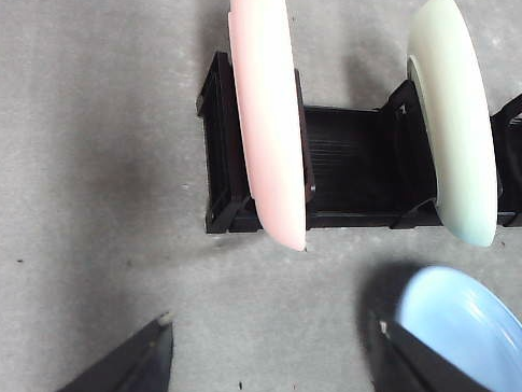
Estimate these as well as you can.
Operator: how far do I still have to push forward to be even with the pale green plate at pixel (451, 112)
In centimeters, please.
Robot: roughly 20.9cm
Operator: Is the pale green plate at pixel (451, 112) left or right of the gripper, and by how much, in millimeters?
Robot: right by 113mm
